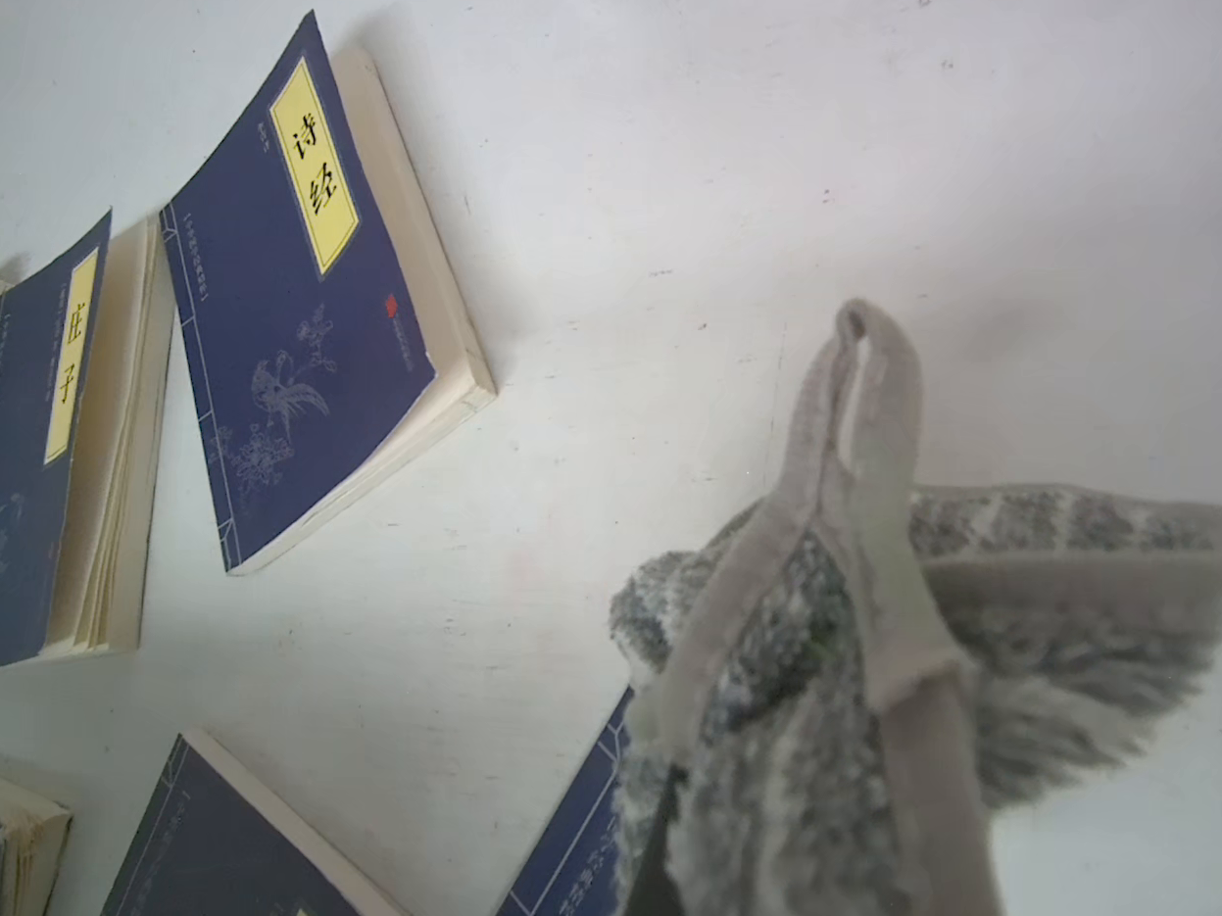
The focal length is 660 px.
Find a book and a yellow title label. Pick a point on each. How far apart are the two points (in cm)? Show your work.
Book: pixel (327, 332), depth ≈ 26.1 cm
Yellow title label: pixel (85, 266), depth ≈ 32.2 cm
Difference in the image plane ≈ 15.8 cm
Depth difference = 32.2 - 26.1 = 6.1 cm
Straight-line distance = √(difference in the image plane² + depth difference²) = √(15.8² + 6.1²) = 16.9 cm
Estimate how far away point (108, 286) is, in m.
0.319
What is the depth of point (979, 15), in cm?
21.8
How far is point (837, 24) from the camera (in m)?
0.235
